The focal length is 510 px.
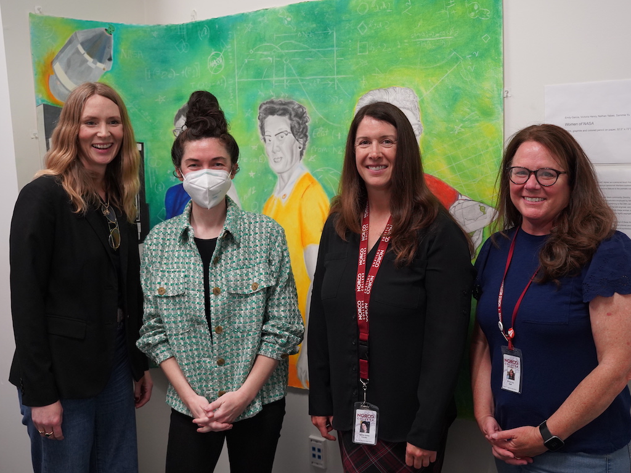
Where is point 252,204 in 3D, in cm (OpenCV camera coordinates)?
(-30, -16, 250)

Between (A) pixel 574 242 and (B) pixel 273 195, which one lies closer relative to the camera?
(A) pixel 574 242

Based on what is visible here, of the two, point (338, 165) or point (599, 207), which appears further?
point (338, 165)

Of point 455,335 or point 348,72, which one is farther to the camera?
point 348,72

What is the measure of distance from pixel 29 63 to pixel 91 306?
1252 mm

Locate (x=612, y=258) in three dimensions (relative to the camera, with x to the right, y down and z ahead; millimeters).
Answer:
(824, 62, 1364)

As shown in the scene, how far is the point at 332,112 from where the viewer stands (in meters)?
2.24

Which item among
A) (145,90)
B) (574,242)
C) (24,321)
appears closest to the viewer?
(574,242)

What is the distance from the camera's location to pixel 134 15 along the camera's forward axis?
9.00 ft

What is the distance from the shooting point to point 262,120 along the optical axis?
2418mm

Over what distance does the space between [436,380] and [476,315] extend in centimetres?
28

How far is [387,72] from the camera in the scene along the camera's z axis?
2.10m

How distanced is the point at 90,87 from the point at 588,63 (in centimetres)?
181

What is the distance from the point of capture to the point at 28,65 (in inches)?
92.3

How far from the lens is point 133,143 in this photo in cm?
201

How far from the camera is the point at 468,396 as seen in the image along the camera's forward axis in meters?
2.02

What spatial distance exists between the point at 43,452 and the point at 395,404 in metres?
1.27

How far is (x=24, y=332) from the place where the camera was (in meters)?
1.72

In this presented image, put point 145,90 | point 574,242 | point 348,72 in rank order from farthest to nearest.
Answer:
point 145,90 > point 348,72 > point 574,242

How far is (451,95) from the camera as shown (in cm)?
198

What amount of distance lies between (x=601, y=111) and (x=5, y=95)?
2.46 metres

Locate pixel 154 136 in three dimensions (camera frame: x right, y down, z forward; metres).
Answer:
(-0.84, -0.53, 2.69)

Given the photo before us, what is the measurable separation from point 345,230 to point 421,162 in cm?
38
